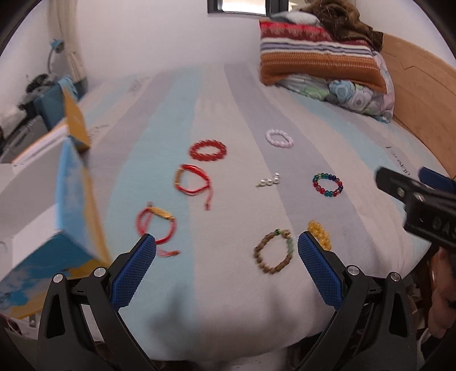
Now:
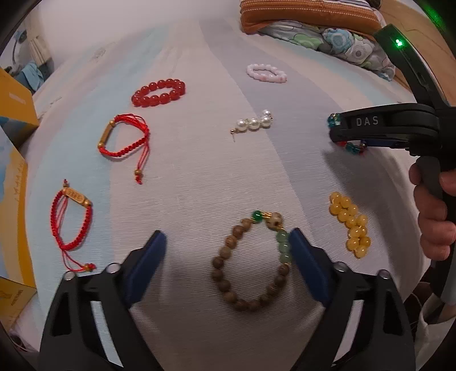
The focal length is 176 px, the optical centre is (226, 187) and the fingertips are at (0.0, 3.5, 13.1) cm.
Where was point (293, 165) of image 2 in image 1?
[289, 205]
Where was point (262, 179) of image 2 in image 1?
[273, 212]
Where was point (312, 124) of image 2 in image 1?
[305, 180]
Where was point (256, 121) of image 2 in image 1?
[270, 180]
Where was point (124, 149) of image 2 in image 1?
[197, 190]
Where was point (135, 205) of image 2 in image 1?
[207, 221]
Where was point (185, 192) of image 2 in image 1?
[235, 216]
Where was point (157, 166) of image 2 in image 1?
[217, 201]
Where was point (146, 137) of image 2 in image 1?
[208, 183]
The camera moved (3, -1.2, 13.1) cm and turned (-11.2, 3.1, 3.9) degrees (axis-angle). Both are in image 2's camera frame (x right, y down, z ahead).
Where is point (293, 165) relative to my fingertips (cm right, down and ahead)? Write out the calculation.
Match in image 1: (289, 205)
Lens distortion: too large to triangulate
Depth ≈ 14.2 cm
Right of the camera ≈ 5.7 cm
Down from the camera ≈ -1.9 cm
Offset = (right, down, depth) - fingertips = (5.7, -1.9, 14.2) - (0.0, 3.5, 13.1) = (5.7, -5.4, 1.1) cm
If I closed now, would that point be between the fingertips? no
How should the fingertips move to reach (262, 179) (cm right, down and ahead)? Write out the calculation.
Match in image 1: (273, 212)
Lens distortion: small
Corrected for the turn = (273, 212) rotated by (11.2, -3.1, -3.9) degrees = (263, 174)
Shift in y = 174 - 179 = -5 px, too small to triangulate
Depth ≈ 13.4 cm
Right of the camera = (x - centre x) * depth / focal length = (262 - 226) * 13.4 / 176 = 2.7 cm
Down from the camera = (y - centre y) * depth / focal length = (179 - 187) * 13.4 / 176 = -0.6 cm
Offset = (right, down, depth) - fingertips = (2.7, -0.6, 13.4) - (0.0, 3.5, 13.1) = (2.7, -4.1, 0.3) cm
If I closed now, would that point be between the fingertips? no
